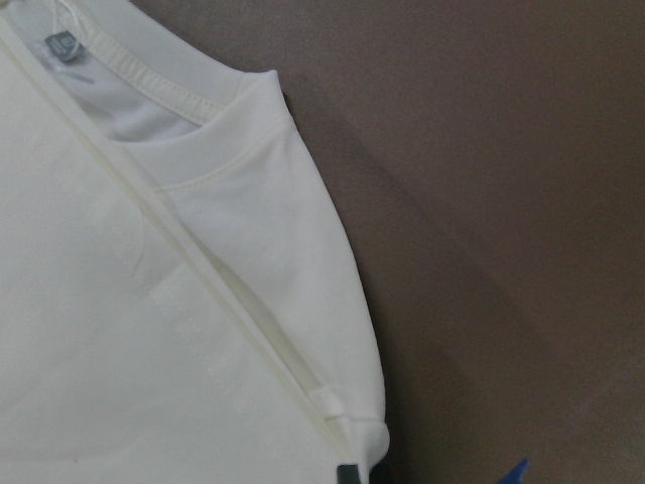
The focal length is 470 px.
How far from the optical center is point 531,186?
18.4 centimetres

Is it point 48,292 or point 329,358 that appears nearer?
point 329,358

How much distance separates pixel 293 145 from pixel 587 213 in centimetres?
11.9

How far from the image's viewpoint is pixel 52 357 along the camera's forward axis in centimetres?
19.9

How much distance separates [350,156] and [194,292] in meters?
0.09

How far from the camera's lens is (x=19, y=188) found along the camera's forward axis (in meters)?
0.21

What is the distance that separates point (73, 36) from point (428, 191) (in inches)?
6.85

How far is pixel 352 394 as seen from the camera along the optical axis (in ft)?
0.54

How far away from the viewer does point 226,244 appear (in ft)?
0.64

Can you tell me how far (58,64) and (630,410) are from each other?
0.912 feet

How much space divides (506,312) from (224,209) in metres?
0.12

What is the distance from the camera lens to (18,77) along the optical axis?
212 millimetres

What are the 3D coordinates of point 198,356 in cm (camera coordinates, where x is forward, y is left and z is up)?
(18.8, 5.1, -4.7)

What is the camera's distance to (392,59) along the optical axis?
19.5 centimetres

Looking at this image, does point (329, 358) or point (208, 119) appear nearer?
point (329, 358)

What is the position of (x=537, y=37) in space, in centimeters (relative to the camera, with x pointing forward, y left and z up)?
(18.9, -8.7, 8.2)

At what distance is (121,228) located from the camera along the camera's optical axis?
199mm

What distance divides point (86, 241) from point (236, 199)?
0.226 ft

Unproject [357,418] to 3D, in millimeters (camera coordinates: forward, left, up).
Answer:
(160, -12, -61)

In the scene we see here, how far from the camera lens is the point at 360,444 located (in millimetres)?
158
